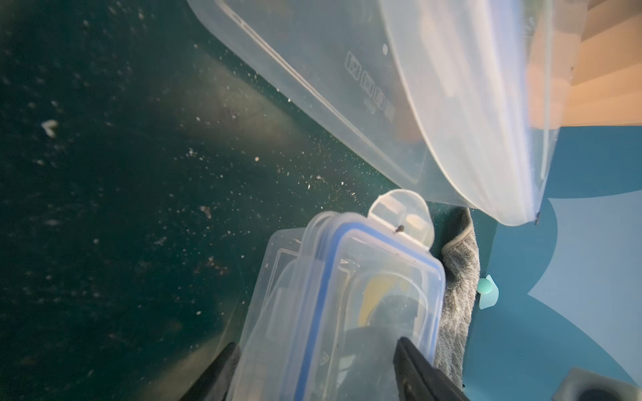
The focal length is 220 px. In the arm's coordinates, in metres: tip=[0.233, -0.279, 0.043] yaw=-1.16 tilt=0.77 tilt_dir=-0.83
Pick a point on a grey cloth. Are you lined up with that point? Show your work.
Grey cloth: at (460, 252)
Going straight down, the gripper lands at: (273, 308)
Offset right in the image ≈ 0.237 m
Offset up in the image ≈ -0.029 m, after correcting for the viewing angle (in raw pixels, the point is above the landing spot)
Image right, in the arm's axes = (cos(yaw), sin(yaw)) = (cos(-1.16), sin(-1.16)) = (0.399, -0.917)
Image up, in the arm's axes = (-sin(yaw), cos(yaw)) = (0.917, 0.399)
Move = offset right × image right + offset up × image up = 0.237 × (0.399, -0.917) + (-0.029) × (0.917, 0.399) = (0.068, -0.229) m
New position = tip + move = (0.233, -0.279) + (0.068, -0.229) = (0.301, -0.508) m
Length of the move = √(0.068² + (-0.229)²) = 0.239 m
Lined up (within 0.02 m)? 0.239 ≥ 0.02, so no
